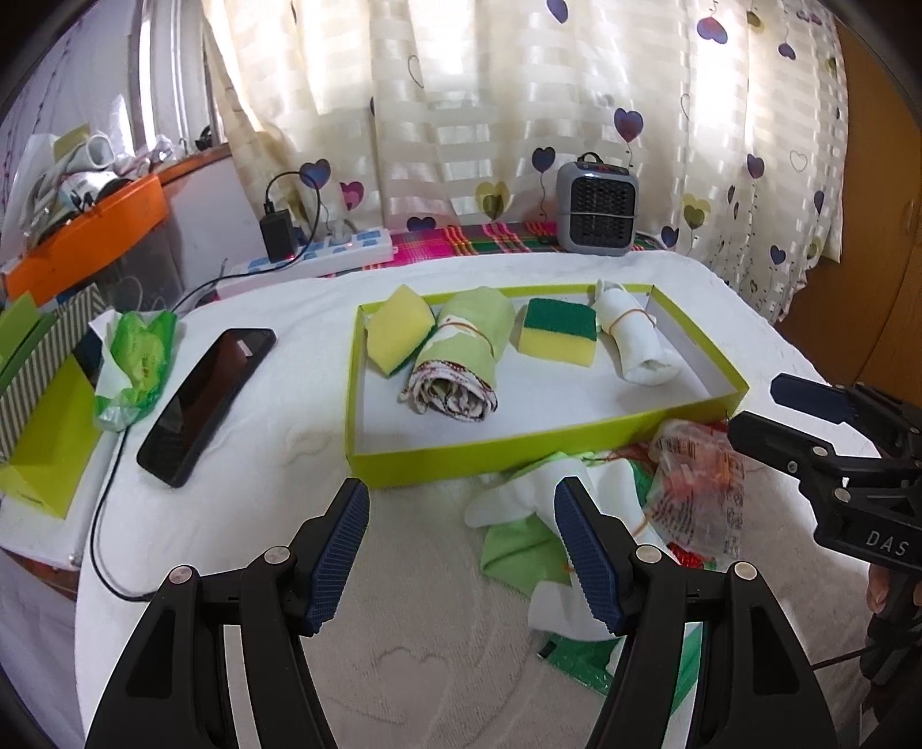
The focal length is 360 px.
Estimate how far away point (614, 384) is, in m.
0.25
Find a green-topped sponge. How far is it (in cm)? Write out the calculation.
Position in the image: (556, 337)
Opposite edges: (521, 324), (596, 337)
Size in the image = sqrt((596 - 521)^2 + (337 - 324)^2) = 76 px
True size: about 5.7 cm
Depth = focal length * true size / size in the image = 360 * 5.7 / 76 = 27.0 cm
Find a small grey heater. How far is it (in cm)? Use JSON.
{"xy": [597, 207], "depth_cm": 40.4}
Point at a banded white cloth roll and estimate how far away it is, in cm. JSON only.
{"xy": [634, 340], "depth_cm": 24.3}
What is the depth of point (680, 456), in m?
0.17
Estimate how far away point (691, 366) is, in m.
0.26
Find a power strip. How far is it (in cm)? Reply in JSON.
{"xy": [323, 259], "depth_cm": 41.6}
